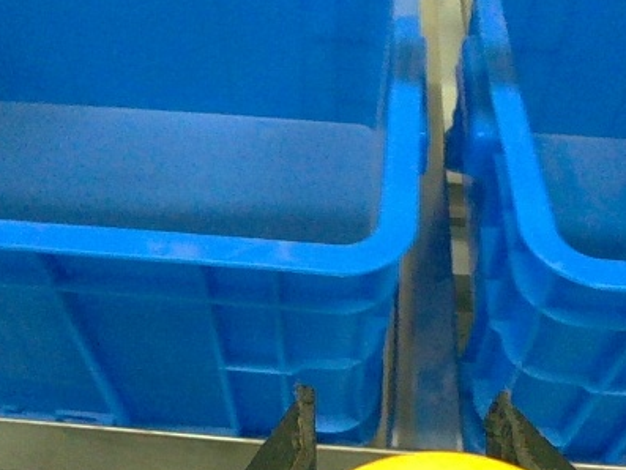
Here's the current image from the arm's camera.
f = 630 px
Query: Range to the spot at (259, 306)? Measure in cm.
Result: 25.0 centimetres.
Query: Depth-wise, how much farther is the spot at (470, 341) than the spot at (516, 294)? Measure in cm.
Result: 7.8 centimetres.
Query: depth of the spot at (175, 152)
Measure in cm.
Result: 53.4 centimetres.
Query: How far from the camera would you say the spot at (406, 399) is? Measure in cm.
Result: 34.4 centimetres.
